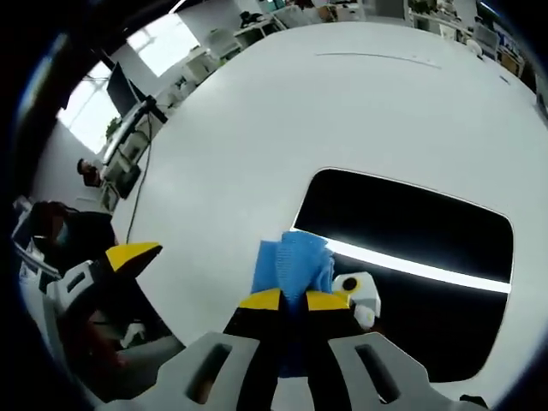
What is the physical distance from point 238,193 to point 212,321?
143mm

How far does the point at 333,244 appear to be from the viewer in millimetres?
136

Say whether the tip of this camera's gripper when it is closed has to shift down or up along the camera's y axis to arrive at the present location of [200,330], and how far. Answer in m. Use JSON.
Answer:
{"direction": "down", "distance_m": 0.073}

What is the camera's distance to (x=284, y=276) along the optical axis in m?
0.106

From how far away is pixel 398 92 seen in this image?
0.183m

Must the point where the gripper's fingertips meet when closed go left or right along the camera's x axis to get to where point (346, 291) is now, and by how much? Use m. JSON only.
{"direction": "right", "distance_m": 0.034}

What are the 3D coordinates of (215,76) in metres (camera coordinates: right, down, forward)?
(-0.253, -0.495, 0.498)

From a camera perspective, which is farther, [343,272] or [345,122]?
[345,122]

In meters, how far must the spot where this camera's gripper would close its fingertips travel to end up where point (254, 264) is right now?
0.049

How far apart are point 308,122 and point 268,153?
66mm

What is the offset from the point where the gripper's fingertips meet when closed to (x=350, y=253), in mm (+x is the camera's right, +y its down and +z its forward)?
(40, -22, 1)

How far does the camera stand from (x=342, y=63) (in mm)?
257

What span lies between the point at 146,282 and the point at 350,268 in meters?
0.279

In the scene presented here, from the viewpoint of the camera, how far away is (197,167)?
0.253 meters

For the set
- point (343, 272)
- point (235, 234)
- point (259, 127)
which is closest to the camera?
point (343, 272)

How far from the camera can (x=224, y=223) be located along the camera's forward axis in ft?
0.618

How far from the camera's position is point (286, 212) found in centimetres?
16.8

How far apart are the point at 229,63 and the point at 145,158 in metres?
0.508

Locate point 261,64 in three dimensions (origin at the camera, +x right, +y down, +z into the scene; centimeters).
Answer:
(-6.2, -40.7, 38.1)

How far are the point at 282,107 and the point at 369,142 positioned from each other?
147 mm

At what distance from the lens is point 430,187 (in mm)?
126

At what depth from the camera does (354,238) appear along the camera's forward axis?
132 mm

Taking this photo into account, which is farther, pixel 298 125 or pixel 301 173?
pixel 298 125

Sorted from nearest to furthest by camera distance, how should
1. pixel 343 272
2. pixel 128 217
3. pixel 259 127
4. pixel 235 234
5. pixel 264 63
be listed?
pixel 343 272
pixel 235 234
pixel 259 127
pixel 128 217
pixel 264 63

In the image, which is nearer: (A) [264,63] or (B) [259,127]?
(B) [259,127]

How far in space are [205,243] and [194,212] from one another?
0.051m

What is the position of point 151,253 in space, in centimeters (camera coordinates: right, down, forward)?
(-10.9, 3.5, 11.8)
